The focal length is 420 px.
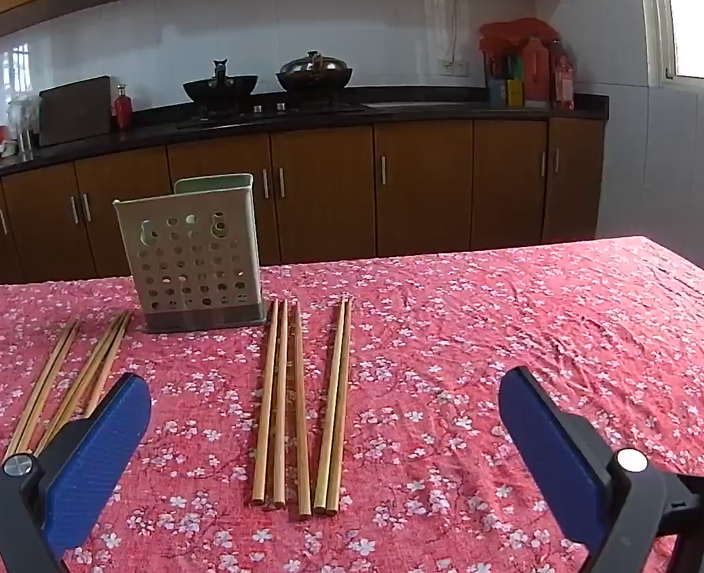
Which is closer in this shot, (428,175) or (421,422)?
(421,422)

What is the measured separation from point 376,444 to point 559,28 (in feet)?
7.806

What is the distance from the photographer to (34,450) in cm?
23.8

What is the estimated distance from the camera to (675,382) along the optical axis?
0.290 metres

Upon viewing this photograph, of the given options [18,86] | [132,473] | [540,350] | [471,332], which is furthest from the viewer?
[18,86]

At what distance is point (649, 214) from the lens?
1504 millimetres

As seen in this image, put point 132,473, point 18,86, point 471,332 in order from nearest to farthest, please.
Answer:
point 132,473
point 471,332
point 18,86

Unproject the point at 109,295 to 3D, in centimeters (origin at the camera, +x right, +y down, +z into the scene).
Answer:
(-31.5, 1.7, 48.2)

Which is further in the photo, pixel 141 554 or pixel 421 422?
pixel 421 422

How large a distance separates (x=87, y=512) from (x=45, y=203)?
1718 mm

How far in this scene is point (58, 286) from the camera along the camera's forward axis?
500mm

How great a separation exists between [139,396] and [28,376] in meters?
0.345

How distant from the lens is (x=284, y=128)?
1.410 m

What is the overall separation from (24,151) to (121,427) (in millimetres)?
2274

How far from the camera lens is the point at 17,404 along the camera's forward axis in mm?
282

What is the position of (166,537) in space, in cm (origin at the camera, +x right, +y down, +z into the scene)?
(-10.6, 15.2, 19.8)

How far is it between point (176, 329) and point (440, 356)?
26.4cm

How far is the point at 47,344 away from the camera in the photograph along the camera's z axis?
374 mm

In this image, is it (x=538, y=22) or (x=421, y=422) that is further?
(x=538, y=22)

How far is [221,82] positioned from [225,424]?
1468mm

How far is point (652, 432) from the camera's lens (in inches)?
9.83

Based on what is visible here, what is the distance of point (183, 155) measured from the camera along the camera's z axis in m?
1.368

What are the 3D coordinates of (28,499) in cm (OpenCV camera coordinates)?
(-5.8, 4.1, 5.3)
